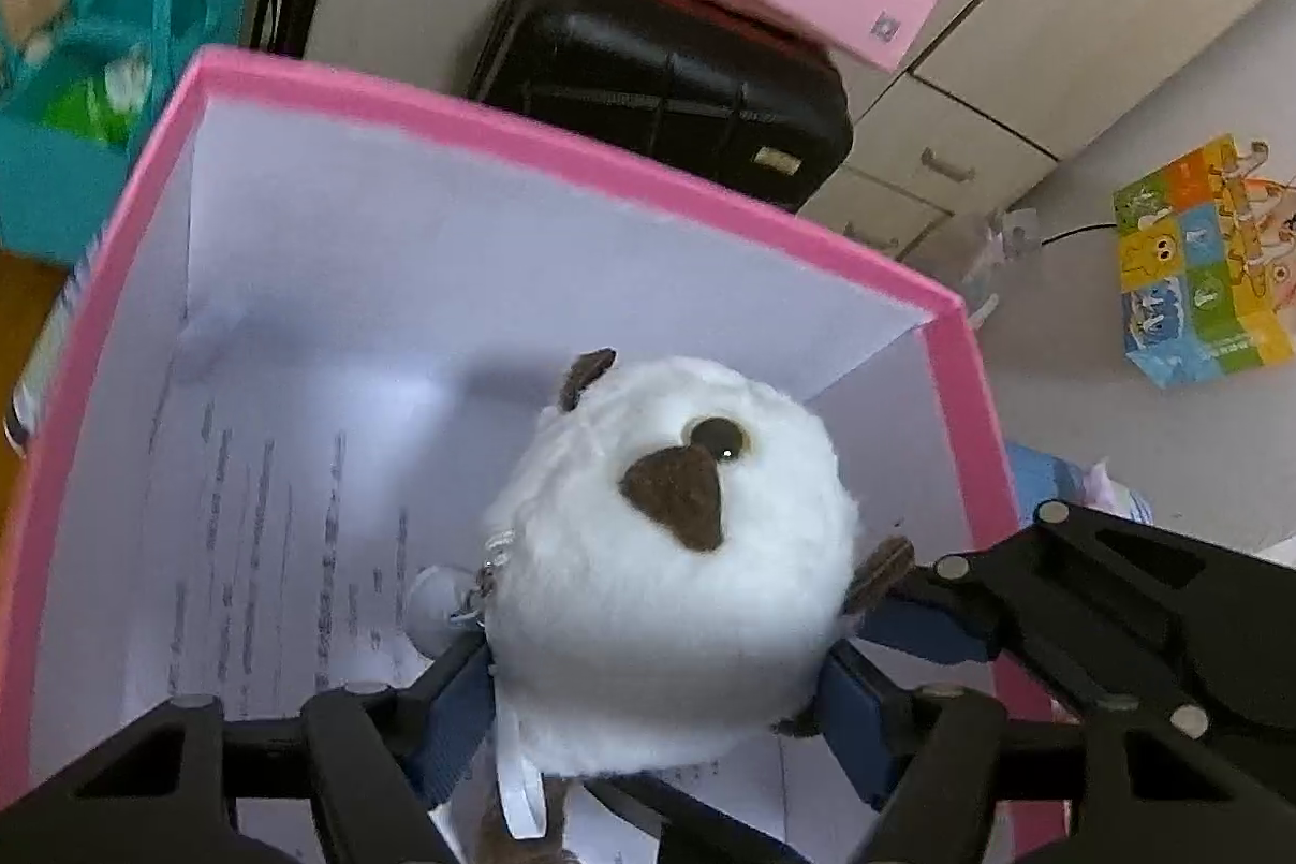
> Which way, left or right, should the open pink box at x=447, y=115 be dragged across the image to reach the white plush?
right
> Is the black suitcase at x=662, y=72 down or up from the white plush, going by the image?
up
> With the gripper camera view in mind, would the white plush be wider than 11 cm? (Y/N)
N
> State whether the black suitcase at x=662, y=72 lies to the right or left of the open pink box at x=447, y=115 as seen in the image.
right
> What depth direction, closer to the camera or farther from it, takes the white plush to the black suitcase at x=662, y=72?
farther
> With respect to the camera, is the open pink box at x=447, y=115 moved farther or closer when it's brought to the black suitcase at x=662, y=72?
farther
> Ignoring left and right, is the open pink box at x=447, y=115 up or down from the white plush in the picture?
up
